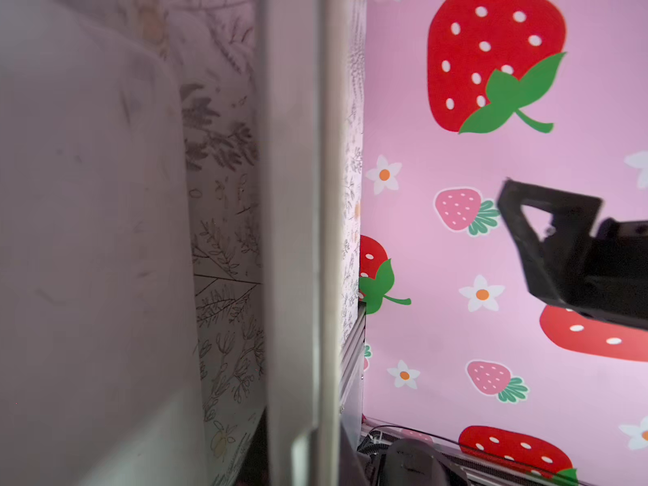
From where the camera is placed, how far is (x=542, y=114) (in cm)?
40.7

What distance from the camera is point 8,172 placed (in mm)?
63

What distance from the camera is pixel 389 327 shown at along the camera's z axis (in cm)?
54.8

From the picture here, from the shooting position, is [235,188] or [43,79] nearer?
[43,79]

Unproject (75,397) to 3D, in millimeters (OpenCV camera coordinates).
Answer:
(-81, 47, 80)

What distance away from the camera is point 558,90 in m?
0.397

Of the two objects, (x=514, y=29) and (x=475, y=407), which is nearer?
(x=514, y=29)

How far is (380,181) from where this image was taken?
1.624 ft

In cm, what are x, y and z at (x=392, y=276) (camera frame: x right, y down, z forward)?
(12.6, 6.0, 52.3)

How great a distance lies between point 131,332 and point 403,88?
1.605 ft

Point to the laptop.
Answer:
(293,211)

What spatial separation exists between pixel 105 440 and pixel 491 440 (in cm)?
66.1

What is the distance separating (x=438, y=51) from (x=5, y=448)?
21.74 inches

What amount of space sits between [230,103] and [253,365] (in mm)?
149

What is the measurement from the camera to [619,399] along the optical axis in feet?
1.489

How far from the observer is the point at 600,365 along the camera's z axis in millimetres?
449

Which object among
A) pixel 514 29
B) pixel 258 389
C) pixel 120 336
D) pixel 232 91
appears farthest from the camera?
pixel 514 29

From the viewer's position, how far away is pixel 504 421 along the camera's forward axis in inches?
20.40
